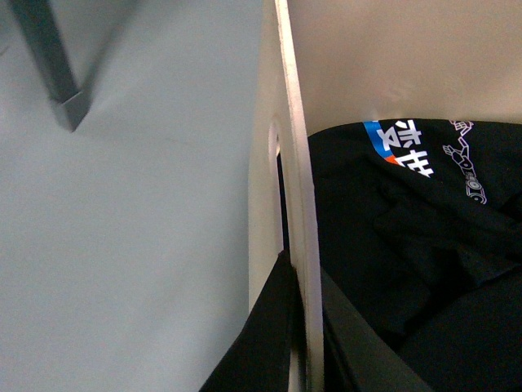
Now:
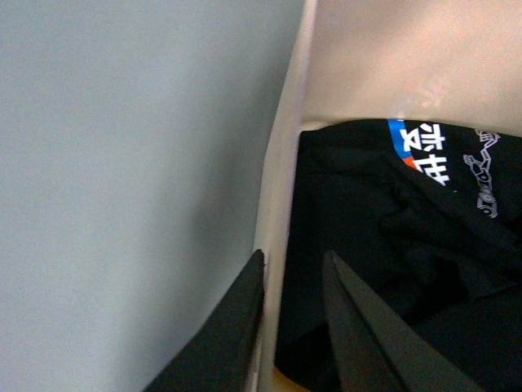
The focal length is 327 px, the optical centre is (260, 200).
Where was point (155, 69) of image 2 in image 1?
[160, 163]
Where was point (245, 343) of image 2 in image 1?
on the gripper
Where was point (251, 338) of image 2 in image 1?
on the gripper
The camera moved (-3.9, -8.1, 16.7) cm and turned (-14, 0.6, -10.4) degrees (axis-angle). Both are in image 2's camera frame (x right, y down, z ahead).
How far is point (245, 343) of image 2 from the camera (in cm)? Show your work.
Same point in image 1: it moves with the camera, so can't triangulate
Depth: about 6.7 cm
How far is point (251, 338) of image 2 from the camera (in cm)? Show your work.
Same point in image 1: it moves with the camera, so can't triangulate
Depth: about 7.5 cm
